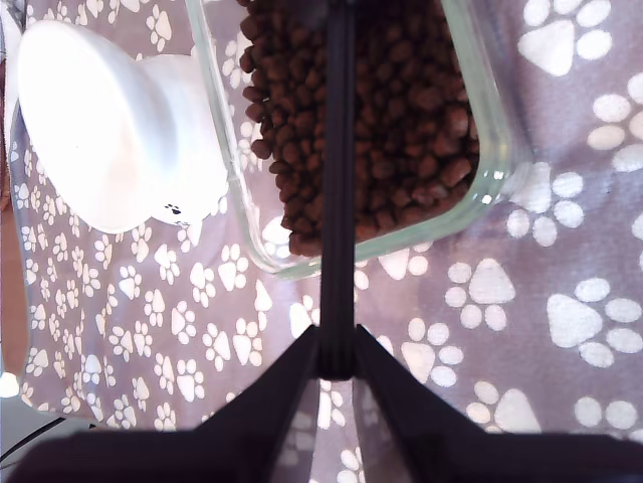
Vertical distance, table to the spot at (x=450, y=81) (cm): 4.6
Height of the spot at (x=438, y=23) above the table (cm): 4.4
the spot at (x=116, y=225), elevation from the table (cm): 5.2
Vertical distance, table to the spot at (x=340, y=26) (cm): 7.0
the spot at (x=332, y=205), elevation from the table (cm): 9.2
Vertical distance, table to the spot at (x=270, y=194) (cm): 0.0
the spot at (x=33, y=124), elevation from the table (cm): 7.6
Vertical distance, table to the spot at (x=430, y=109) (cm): 4.7
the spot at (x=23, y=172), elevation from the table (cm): 0.0
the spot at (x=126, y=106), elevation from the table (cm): 6.8
